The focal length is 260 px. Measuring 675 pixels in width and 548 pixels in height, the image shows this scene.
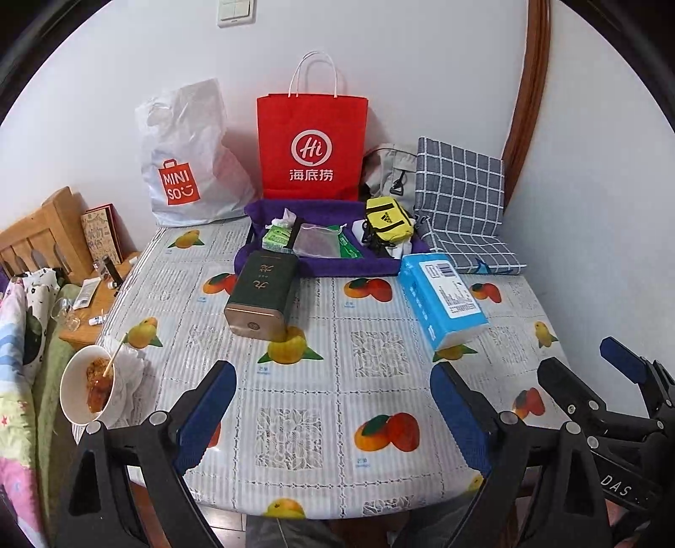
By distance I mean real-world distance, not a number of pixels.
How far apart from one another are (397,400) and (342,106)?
0.533 meters

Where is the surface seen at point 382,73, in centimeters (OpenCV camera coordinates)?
(11.8, -53.4, 45.4)

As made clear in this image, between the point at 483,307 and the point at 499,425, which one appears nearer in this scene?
the point at 499,425

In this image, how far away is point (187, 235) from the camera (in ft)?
1.644

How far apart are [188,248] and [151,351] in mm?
244

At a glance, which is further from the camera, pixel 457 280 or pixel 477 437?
pixel 457 280

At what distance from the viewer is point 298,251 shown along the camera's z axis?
0.431 meters

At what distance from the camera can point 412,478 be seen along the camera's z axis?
239 millimetres

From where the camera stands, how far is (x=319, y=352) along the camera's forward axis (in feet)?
1.160

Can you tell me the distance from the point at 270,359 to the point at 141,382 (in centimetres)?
20.2

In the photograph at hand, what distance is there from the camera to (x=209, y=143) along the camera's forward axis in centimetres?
38.5

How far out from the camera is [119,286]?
1.991 ft

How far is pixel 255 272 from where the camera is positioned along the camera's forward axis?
35.8 cm

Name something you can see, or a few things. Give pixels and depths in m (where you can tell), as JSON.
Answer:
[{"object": "white Miniso bag", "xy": [186, 169], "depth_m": 0.398}, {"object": "dark green tin", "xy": [260, 299], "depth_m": 0.326}, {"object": "grey bag", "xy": [390, 169], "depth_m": 0.552}, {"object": "folded checked cushion", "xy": [460, 202], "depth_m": 0.534}, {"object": "yellow pouch", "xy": [387, 219], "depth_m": 0.478}, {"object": "wooden side table", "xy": [100, 303]}]

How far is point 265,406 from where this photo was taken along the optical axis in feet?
0.961

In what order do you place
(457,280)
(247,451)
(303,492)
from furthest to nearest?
1. (457,280)
2. (247,451)
3. (303,492)

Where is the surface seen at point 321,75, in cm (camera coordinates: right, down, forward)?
(-2.7, -51.5, 45.2)

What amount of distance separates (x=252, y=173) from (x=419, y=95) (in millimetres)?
495
